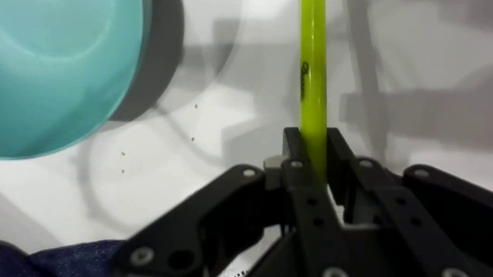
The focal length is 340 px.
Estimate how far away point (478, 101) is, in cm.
23.7
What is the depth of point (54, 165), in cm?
25.8
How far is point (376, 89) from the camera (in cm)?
23.4
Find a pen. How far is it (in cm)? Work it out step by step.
Pixel: (313, 39)
Edges: (300, 68), (326, 68)
Apparent size = 326 - 300 = 26 px
Actual size ≈ 1.2 cm
Distance = focal length × actual size / apparent size = 340 × 1.2 / 26 = 15.7 cm
